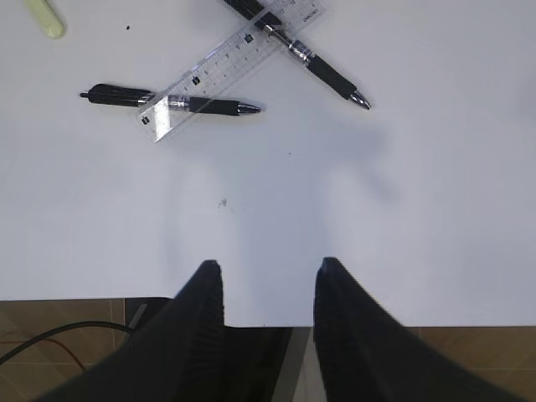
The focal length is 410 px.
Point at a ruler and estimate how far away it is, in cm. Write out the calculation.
Location: (233, 60)
Opposite edges: (216, 47), (241, 78)
Apparent size = √((241 - 216)² + (78 - 47)²) = 40 px
Real size ≈ 2.8 cm
Depth = focal length · real size / apparent size = 410 · 2.8 / 40 = 28.7 cm
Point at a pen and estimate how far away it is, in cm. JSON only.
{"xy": [270, 24], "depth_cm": 29.7}
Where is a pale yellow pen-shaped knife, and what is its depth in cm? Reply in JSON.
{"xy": [56, 31], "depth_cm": 33.6}
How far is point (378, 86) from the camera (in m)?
0.293
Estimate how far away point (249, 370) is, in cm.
69.4
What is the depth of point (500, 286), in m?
0.283
